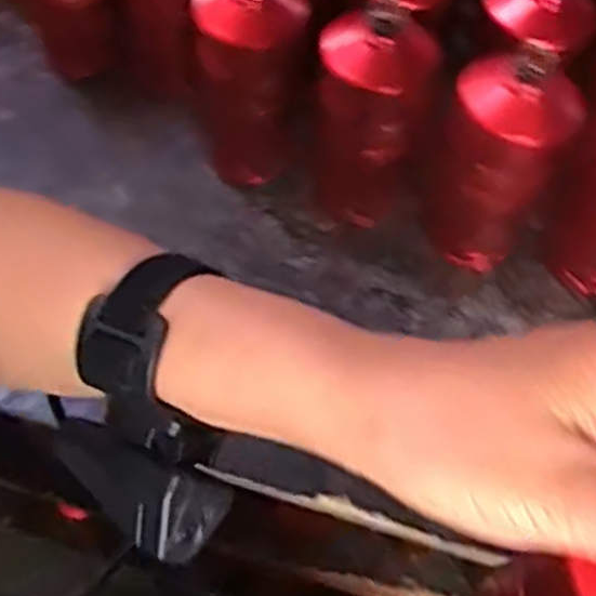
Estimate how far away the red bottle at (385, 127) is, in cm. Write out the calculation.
Endpoints: (395, 2), (334, 219)
Physical size ~ 17.7 cm
Size in the image = sqrt((395 - 334)**2 + (219 - 2)**2) = 225 px
Focal length ~ 830 px
Depth = focal length * physical size / size in the image = 830 * 17.7 / 225 = 65.3 cm
